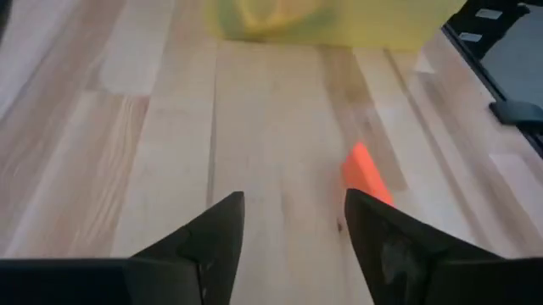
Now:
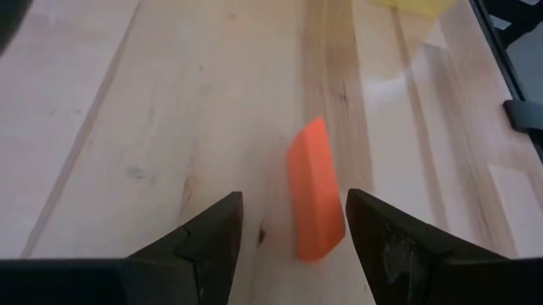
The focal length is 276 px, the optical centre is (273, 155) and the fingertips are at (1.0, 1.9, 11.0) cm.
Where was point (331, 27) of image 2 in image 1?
[344, 74]
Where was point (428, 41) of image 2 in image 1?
[418, 69]
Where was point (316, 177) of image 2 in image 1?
[370, 184]
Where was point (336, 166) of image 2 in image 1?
[377, 173]
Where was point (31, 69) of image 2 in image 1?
[163, 143]
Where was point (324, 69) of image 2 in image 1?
[348, 105]
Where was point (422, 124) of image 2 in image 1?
[429, 131]
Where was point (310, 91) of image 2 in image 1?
[344, 123]
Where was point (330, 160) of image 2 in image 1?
[376, 170]
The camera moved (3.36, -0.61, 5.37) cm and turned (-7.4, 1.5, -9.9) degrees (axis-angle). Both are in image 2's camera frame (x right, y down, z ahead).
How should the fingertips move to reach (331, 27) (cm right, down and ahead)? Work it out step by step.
Same point in image 1: (344, 74)
Lens distortion: small
With the camera's turn undone = (344, 74) rotated by (7.4, -1.5, 9.9) degrees = (356, 48)
Disparity in x = 356 - 331 = 25 px
Pixels from centre = 356 - 273 = 83 px
Depth = (focal length × move right - pixels from centre × move ahead) / disparity = (276 × 3.36 - 83 × 5.37) / 25 = (927.36 - 445.71) / 25 = 481.65 / 25 = 19.3 cm
Right of the camera = (x - centre x) × depth / focal length = (331 - 273) × 19.3 / 276 = 4.1 cm
Down from the camera = (y - centre y) × depth / focal length = (27 - 155) × 19.3 / 276 = -9.0 cm
Offset = (right, down, depth) - fingertips = (4.1, -9.0, 19.3) - (1.0, 1.9, 11.0) = (3.1, -10.9, 8.3) cm
Between the fingers? no
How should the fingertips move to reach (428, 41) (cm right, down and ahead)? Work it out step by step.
Same point in image 1: (418, 69)
Lens distortion: small
With the camera's turn undone = (418, 69) rotated by (7.4, -1.5, 9.9) degrees = (431, 57)
Disparity in y = 57 - 41 = 16 px
Pixels from centre = 57 - 155 = -98 px
Depth = (focal length × move down - pixels from centre × move ahead) / disparity = (276 × (-0.61) - (-98) × 5.37) / 16 = (-168.36 - (-526.26)) / 16 = 357.9 / 16 = 22.4 cm
Right of the camera ≈ 12.8 cm
Down from the camera ≈ -9.4 cm
Offset = (right, down, depth) - fingertips = (12.8, -9.4, 22.4) - (1.0, 1.9, 11.0) = (11.8, -11.3, 11.4) cm
Between the fingers? no
